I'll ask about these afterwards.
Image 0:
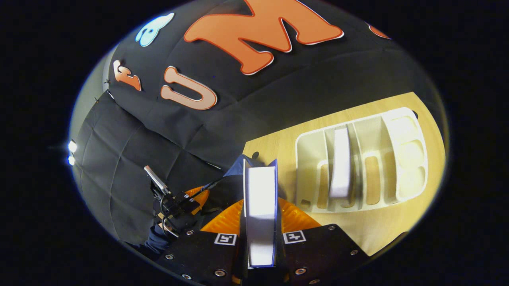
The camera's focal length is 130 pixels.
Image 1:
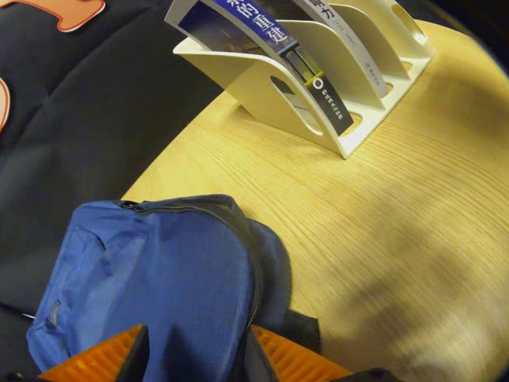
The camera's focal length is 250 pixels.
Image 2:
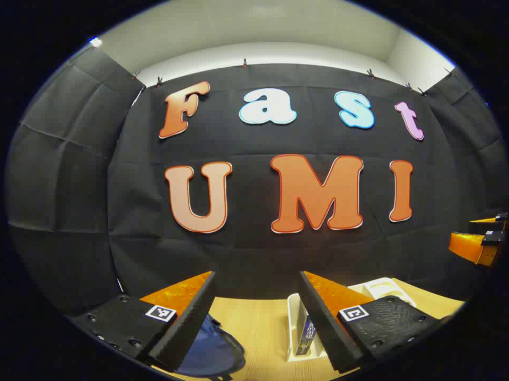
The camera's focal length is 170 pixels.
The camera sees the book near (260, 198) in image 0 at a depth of 12 cm.
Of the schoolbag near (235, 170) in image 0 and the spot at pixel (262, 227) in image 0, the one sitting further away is the schoolbag near (235, 170) in image 0.
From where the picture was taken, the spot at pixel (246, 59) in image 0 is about 28 cm away.
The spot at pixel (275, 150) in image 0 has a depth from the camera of 64 cm.
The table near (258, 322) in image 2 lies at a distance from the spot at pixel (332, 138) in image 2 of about 89 cm.
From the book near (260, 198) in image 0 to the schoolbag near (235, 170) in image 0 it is 51 cm.
